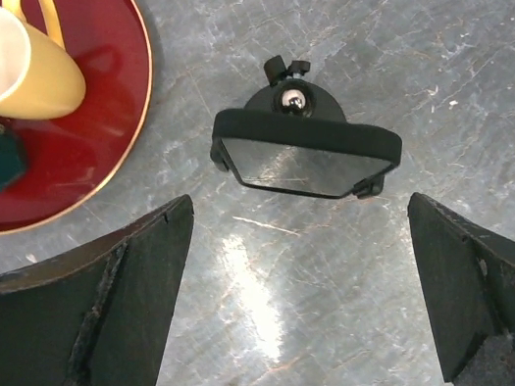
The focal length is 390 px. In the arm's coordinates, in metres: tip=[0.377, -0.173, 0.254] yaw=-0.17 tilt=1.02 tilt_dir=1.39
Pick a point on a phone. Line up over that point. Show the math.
Phone: at (305, 158)
Going straight down, the gripper lands at: (300, 205)
Gap right in the image: about 0.002 m
Gap up in the image: about 0.020 m
Image right, in the arm's axes = (cos(yaw), sin(yaw)) = (cos(-0.17), sin(-0.17)) = (0.986, -0.169)
Image up, in the arm's axes = (-sin(yaw), cos(yaw)) = (0.169, 0.986)
Move = gap right * image right + gap up * image up = 0.002 * (0.986, -0.169) + 0.020 * (0.169, 0.986) = (0.005, 0.019) m
New position = tip + move = (0.377, -0.173) + (0.005, 0.019) = (0.382, -0.154) m
Distance to move = sqrt(0.005^2 + 0.019^2) = 0.01965 m
Lined up before moving (within 0.02 m)? 0.01965 < 0.02, so yes
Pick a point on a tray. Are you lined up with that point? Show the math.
Tray: at (94, 114)
Going straight down, the gripper lands at: (300, 205)
Gap right in the image: about -0.207 m
Gap up in the image: about 0.092 m
Image right, in the arm's axes = (cos(yaw), sin(yaw)) = (cos(-0.17), sin(-0.17)) = (0.986, -0.169)
Image up, in the arm's axes = (-sin(yaw), cos(yaw)) = (0.169, 0.986)
Move = gap right * image right + gap up * image up = -0.207 * (0.986, -0.169) + 0.092 * (0.169, 0.986) = (-0.189, 0.126) m
New position = tip + move = (0.377, -0.173) + (-0.189, 0.126) = (0.188, -0.047) m
Distance to move = sqrt((-0.189)^2 + 0.126^2) = 0.227 m
Lined up (within 0.02 m)? 0.227 >= 0.02, so no
